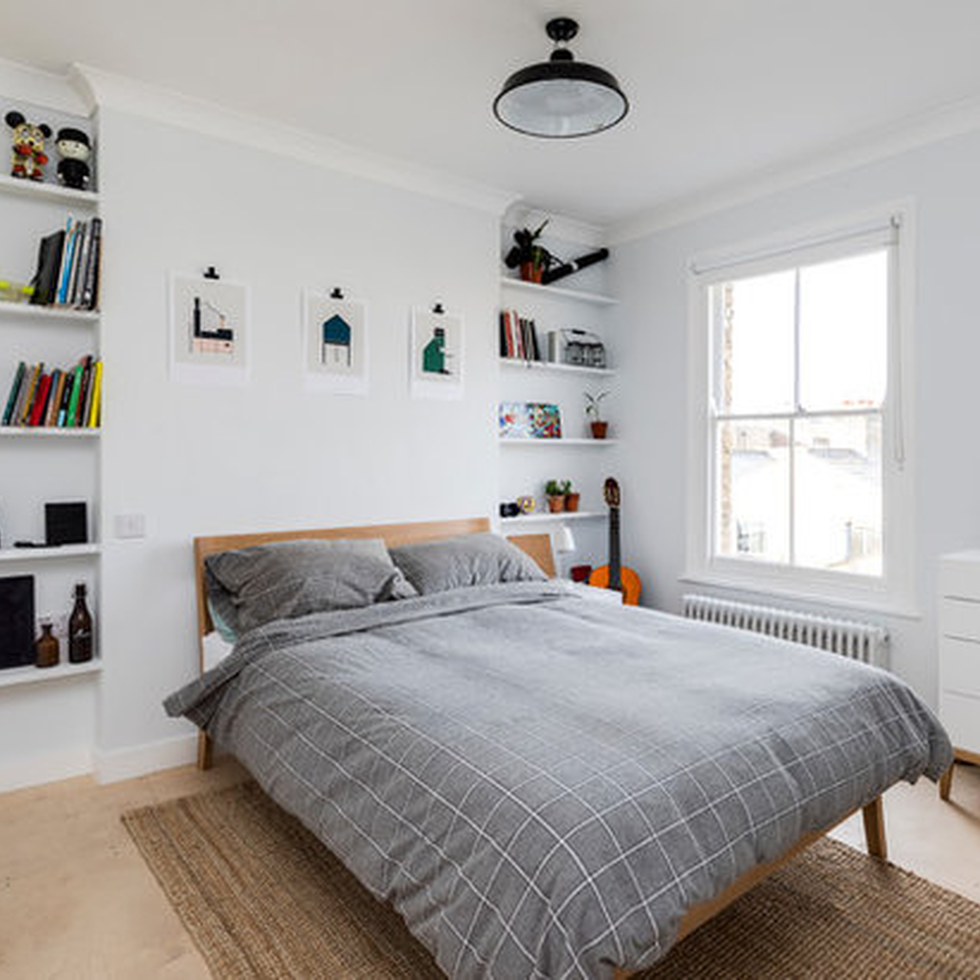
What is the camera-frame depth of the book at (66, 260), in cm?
273.2
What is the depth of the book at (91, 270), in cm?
278.9
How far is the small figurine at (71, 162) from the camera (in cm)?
281.4
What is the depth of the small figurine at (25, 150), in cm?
273.6
